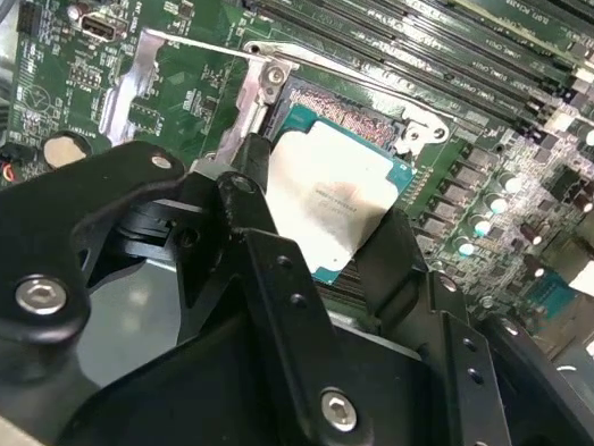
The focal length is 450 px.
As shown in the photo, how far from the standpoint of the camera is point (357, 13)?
187 mm

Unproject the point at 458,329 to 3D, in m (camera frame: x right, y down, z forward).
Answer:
(0.035, 0.023, 0.098)

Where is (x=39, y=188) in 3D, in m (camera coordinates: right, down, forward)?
(-0.045, -0.006, 0.078)

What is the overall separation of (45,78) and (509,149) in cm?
22.3

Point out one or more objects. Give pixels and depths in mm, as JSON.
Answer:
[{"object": "cpu", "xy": [329, 199], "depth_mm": 145}]

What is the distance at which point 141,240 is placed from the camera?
102 mm

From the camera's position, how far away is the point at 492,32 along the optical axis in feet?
0.627

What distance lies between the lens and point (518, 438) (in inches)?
3.89

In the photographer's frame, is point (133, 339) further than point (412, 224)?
No

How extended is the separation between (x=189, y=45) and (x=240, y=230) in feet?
0.443

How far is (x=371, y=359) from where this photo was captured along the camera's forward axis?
8.6cm

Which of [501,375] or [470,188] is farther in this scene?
[470,188]

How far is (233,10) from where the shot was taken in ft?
0.618

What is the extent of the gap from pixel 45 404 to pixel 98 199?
38 millimetres

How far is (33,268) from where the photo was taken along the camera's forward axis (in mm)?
63

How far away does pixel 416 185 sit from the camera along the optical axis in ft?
0.755
